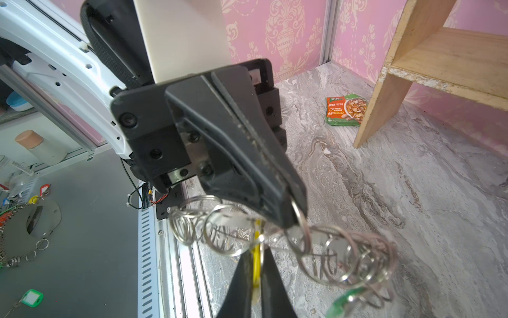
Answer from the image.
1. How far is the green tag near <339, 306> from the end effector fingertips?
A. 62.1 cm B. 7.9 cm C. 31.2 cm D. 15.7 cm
C. 31.2 cm
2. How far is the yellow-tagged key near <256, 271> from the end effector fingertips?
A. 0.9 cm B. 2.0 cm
B. 2.0 cm
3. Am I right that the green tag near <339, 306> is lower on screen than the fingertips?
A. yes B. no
A. yes
